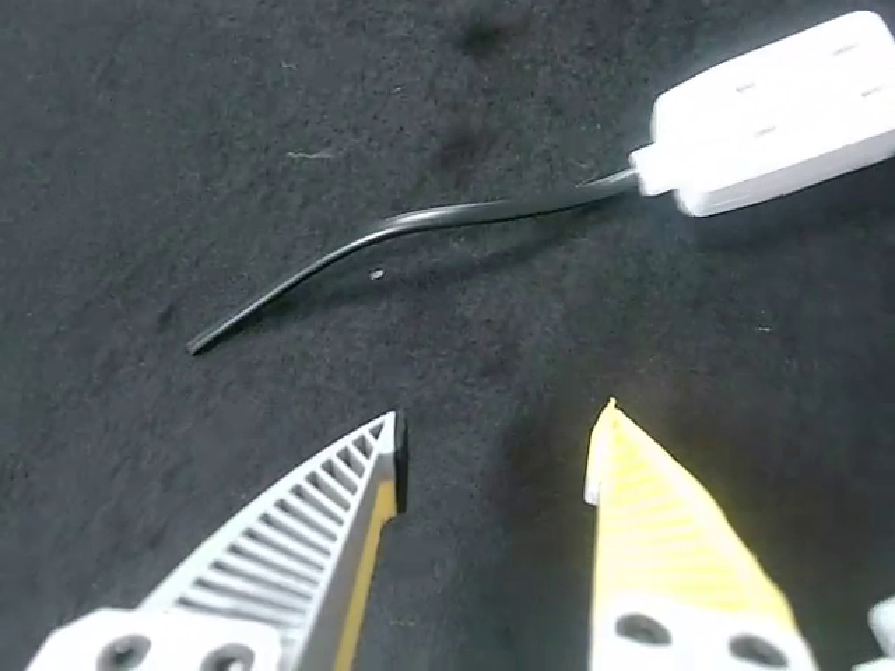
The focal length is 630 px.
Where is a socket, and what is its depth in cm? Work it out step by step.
Pixel: (783, 113)
Edge pixels: (745, 53), (794, 191)
Span in the image = sqrt((794 - 745)^2 + (191 - 53)^2) = 146 px
Physical span: about 3.4 cm
Distance from the camera = focal length * physical span / span in the image = 630 * 3.4 / 146 = 14.7 cm
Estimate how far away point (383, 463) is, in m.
0.115
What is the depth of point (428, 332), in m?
0.170
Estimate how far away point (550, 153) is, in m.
0.174
